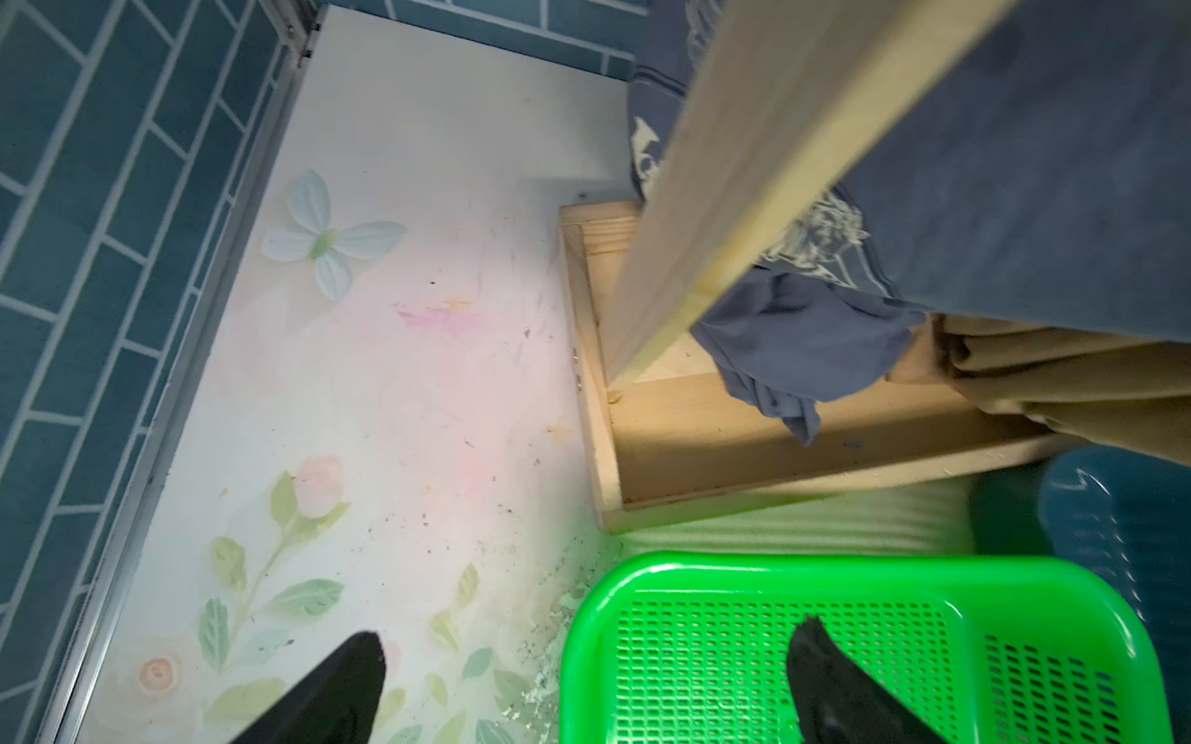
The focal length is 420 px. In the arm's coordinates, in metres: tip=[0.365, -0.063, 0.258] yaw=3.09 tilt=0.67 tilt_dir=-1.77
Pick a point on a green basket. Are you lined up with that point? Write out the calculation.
Green basket: pixel (1011, 649)
Where the gripper would land if lowered straight down: (546, 526)
Offset right in the image ≈ 0.357 m
Offset up in the image ≈ -0.084 m
Image right, in the arm's axes = (cos(yaw), sin(yaw)) = (cos(3.09), sin(3.09)) = (-0.999, 0.052)
Image up, in the arm's axes = (-sin(yaw), cos(yaw)) = (-0.052, -0.999)
Move = offset right × image right + offset up × image up = 0.357 × (-0.999, 0.052) + (-0.084) × (-0.052, -0.999) = (-0.352, 0.102) m
Goal = tip + move = (0.365, -0.063) + (-0.352, 0.102) = (0.013, 0.039) m
Distance to move = √((-0.352)² + 0.102²) = 0.366 m
Lined up (within 0.02 m)? 0.366 ≥ 0.02, so no
